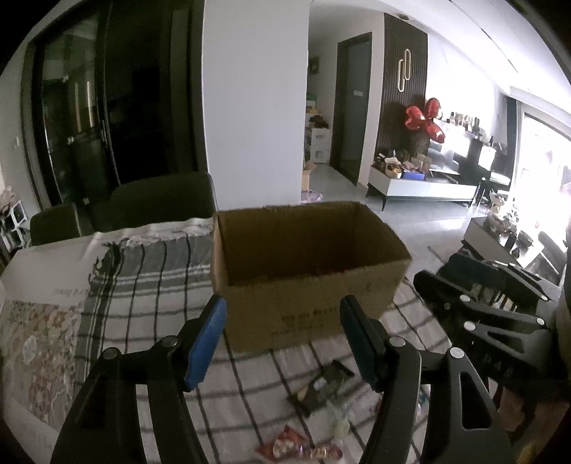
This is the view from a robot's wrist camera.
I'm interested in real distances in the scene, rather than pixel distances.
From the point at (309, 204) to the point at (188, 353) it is 28.4 centimeters.
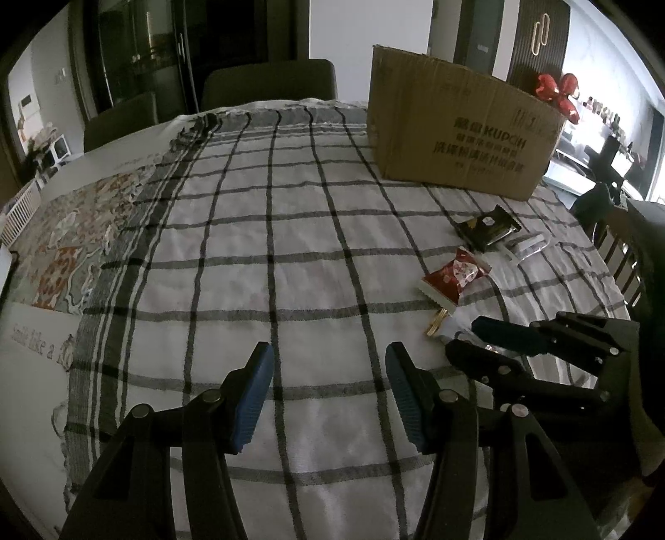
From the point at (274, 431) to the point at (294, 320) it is 7.3 centimeters.
